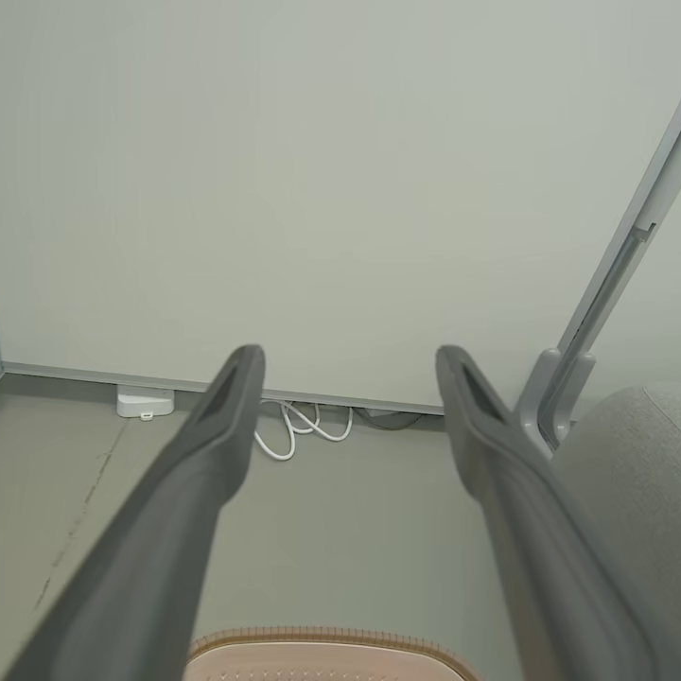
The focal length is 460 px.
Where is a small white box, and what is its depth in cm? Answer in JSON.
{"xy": [143, 403], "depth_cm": 78.1}
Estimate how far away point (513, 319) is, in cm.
80.9
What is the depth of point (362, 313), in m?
0.76
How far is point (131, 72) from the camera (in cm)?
54.8
